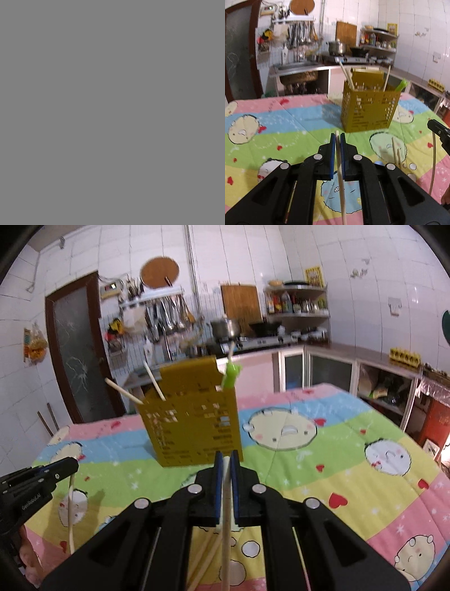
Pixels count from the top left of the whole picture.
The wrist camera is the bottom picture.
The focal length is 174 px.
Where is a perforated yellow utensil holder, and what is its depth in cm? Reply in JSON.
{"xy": [194, 427], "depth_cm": 26.1}
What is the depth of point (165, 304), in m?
1.276
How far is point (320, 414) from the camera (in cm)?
35.3
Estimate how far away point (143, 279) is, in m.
1.110
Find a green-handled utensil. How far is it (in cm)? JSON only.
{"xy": [230, 375], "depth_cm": 22.8}
